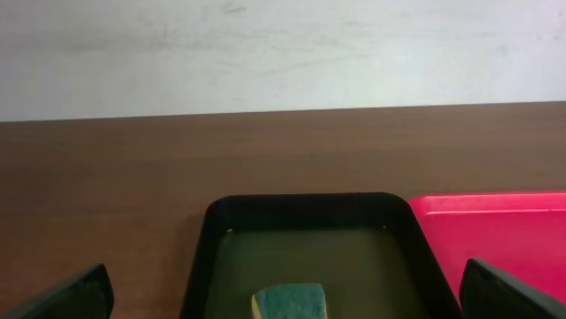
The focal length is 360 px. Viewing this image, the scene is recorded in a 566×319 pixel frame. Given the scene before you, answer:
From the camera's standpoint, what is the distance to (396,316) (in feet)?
0.895

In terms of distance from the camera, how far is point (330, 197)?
0.344m

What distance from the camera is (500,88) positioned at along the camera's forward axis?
0.630 metres

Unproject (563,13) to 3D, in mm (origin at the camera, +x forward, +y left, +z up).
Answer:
(568, -462, 240)

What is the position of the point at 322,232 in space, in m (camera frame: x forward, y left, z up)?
(0.354, -0.039, -0.073)

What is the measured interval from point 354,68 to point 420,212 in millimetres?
309

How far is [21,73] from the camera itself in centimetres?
57.5

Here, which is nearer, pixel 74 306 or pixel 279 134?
pixel 74 306

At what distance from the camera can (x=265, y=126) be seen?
0.575 meters

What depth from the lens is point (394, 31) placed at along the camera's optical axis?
57.1 cm

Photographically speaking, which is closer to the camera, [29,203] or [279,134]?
[29,203]

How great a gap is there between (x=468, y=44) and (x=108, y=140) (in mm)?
601

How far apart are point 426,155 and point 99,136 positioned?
492 millimetres

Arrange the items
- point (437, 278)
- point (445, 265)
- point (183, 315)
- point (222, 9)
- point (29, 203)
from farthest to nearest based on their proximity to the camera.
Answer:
1. point (222, 9)
2. point (29, 203)
3. point (445, 265)
4. point (437, 278)
5. point (183, 315)

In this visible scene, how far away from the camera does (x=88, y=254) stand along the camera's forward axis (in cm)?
33.9

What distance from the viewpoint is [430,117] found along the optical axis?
0.594m

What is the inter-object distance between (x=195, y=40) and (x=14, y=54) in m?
0.285

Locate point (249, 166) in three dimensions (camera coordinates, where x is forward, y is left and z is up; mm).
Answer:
(472, 44, -9)

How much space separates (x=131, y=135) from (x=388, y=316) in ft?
1.495

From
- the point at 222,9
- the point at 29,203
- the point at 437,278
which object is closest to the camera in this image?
the point at 437,278

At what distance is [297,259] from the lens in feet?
1.067

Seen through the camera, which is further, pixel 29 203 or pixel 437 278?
pixel 29 203

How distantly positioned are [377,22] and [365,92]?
0.387ft
